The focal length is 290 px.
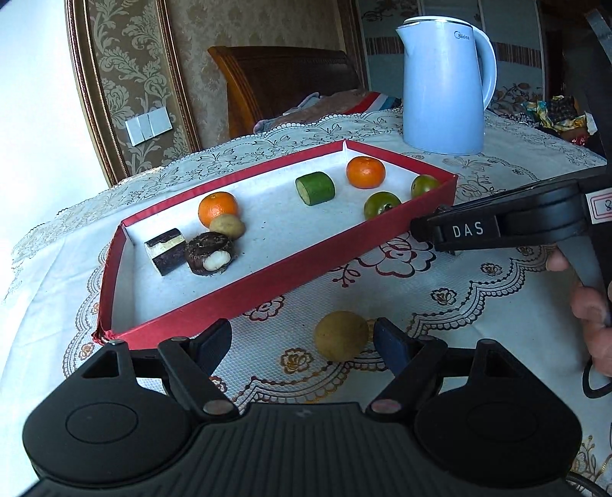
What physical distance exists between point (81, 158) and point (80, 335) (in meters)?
0.726

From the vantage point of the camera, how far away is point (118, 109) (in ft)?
2.201

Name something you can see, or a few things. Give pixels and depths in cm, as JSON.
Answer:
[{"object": "longan", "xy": [340, 335], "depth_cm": 14.6}]

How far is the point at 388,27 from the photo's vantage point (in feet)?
8.523

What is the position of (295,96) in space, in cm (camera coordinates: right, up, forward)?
(-4.0, 87.5, 142.5)

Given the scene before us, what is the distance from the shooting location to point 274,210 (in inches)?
11.96

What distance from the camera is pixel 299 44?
1603mm

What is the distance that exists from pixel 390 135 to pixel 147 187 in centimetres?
48.0

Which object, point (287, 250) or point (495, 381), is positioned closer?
point (495, 381)

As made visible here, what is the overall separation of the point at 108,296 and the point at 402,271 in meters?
0.226

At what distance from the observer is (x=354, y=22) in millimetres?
2441

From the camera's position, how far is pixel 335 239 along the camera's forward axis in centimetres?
19.1

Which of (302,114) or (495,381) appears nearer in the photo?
(495,381)

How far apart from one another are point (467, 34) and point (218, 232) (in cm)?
46.0

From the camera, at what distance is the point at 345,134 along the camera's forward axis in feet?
1.795

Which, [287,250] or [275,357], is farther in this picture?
[287,250]

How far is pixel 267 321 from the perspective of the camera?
0.184 meters

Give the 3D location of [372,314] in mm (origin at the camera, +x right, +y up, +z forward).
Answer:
(45, -38, 177)
